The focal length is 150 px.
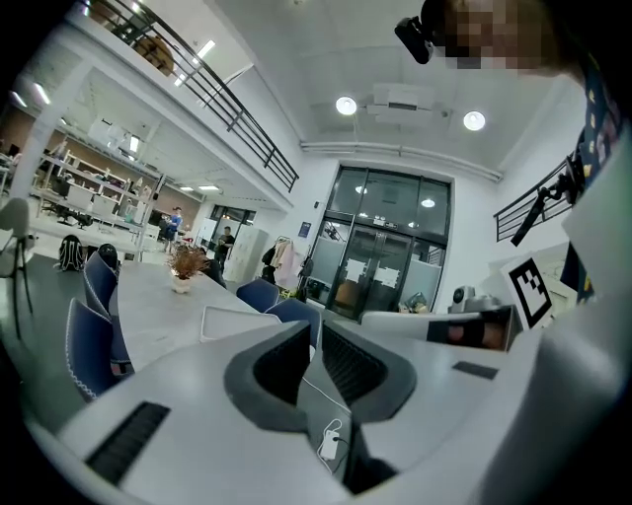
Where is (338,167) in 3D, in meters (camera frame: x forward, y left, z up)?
(4.350, -0.720, 2.628)

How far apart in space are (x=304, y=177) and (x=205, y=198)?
16.026 feet

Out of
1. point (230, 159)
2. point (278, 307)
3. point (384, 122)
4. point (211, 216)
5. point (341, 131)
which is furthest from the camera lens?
point (211, 216)

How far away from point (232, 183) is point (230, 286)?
287.2cm

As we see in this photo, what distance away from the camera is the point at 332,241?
4134mm

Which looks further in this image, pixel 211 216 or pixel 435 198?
pixel 211 216

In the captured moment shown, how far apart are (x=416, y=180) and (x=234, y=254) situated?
5910 mm

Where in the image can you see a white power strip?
(332, 441)

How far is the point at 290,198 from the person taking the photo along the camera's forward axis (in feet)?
13.997

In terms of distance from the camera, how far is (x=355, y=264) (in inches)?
149.56

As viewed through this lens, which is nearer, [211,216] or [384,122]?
[384,122]

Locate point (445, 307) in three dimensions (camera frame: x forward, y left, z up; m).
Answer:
(2.619, -2.944, -1.301)

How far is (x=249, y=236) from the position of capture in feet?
13.973

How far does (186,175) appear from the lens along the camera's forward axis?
3587 mm

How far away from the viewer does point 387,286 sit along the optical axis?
3.419m

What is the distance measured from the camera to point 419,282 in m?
3.207

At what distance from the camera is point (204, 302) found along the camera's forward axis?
2.193ft

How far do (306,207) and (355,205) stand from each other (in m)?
1.436
